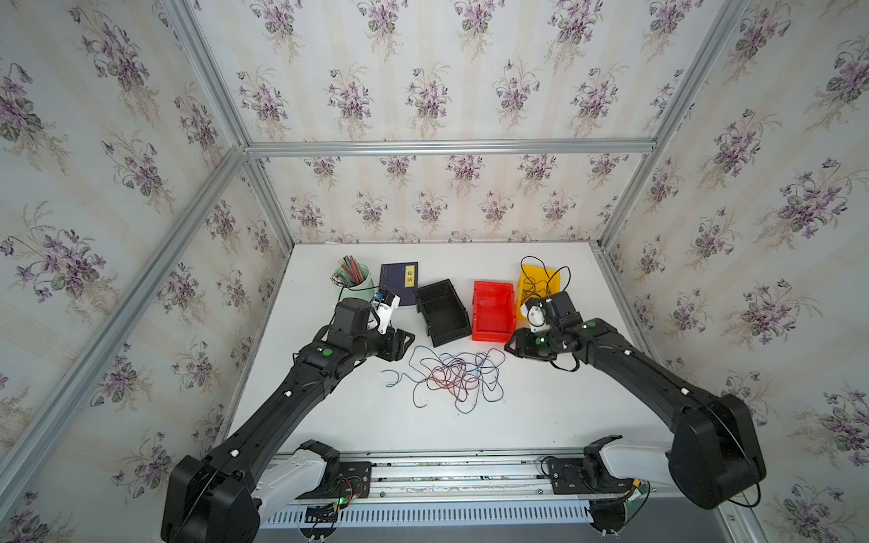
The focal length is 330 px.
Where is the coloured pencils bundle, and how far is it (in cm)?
(348, 272), 97.3 cm
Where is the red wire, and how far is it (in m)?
(460, 378), 0.892 m
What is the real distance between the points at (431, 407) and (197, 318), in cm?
61.5
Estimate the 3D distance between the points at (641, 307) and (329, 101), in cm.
113.5
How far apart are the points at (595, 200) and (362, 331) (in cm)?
93.1
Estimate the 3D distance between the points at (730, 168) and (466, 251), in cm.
78.1
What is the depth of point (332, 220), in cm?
119.2
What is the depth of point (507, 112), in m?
0.931
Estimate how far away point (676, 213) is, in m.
0.945
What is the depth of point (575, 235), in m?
1.272
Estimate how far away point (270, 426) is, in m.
0.454
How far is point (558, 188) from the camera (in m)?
1.122
